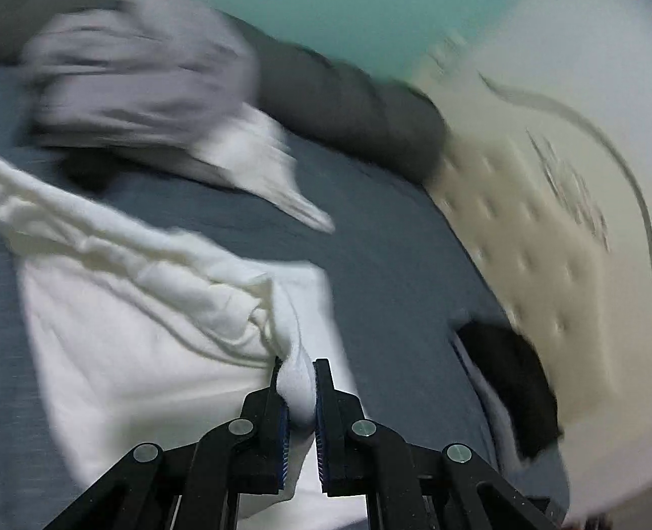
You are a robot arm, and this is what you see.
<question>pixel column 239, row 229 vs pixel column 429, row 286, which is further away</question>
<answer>pixel column 429, row 286</answer>
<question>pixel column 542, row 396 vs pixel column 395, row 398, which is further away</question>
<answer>pixel column 542, row 396</answer>
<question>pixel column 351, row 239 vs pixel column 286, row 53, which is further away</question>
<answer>pixel column 286, row 53</answer>
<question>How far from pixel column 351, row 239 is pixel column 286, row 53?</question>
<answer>44.1 centimeters</answer>
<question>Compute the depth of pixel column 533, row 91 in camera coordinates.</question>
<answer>60.2 centimeters</answer>
